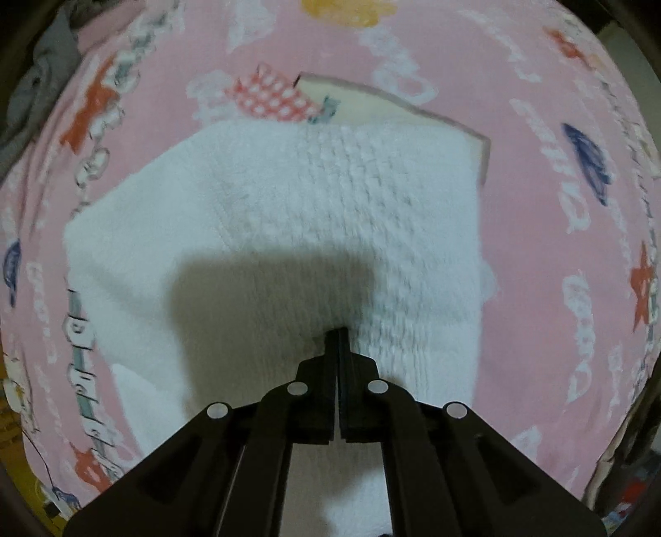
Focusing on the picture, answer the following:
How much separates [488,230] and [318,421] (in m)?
0.149

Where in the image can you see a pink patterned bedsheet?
[557, 247]

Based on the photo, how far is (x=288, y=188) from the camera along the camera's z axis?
0.114 meters

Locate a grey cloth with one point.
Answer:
(37, 91)

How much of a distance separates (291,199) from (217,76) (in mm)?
145

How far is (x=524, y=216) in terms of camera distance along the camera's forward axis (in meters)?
0.143

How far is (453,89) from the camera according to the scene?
14.2 cm

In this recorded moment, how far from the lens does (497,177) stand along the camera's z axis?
14.3 cm

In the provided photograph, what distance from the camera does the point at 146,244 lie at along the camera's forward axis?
0.410ft

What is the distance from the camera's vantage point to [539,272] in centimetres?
14.2

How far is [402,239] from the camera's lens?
11.7 centimetres

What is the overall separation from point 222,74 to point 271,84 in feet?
0.164

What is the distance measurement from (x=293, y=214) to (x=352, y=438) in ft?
0.307

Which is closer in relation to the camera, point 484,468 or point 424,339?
point 484,468

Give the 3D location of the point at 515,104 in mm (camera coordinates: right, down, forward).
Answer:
(164, -153, 144)

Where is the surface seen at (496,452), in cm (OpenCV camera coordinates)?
(4.3, 4.7, 4.4)

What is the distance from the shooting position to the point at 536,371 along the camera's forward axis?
0.139 m

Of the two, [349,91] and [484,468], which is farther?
[349,91]

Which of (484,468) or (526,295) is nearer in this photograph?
(484,468)

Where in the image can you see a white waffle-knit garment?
(330, 215)
